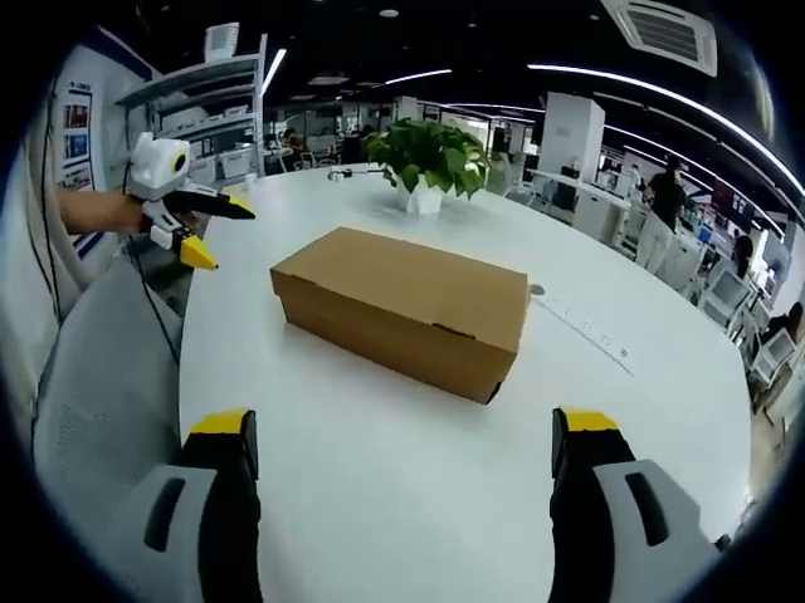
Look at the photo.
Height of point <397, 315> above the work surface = 9.0cm
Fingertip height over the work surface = 13.1cm
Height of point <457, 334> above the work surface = 9.2cm
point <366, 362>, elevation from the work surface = 0.0cm
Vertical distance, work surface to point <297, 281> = 8.8cm
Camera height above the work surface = 25.0cm
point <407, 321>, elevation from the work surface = 8.6cm
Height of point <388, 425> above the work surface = 0.0cm
